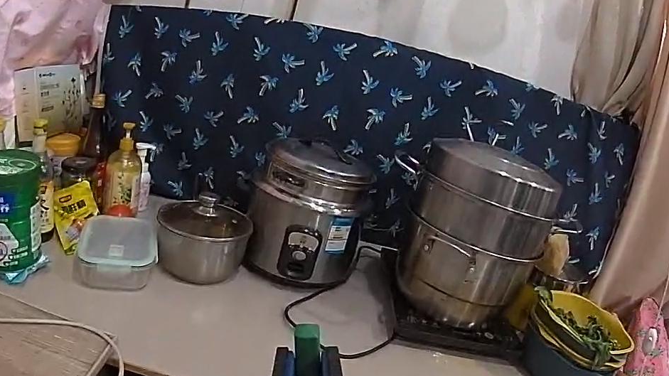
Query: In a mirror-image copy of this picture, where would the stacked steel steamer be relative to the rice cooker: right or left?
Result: left
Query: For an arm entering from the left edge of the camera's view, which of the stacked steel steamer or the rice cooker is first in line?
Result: the rice cooker
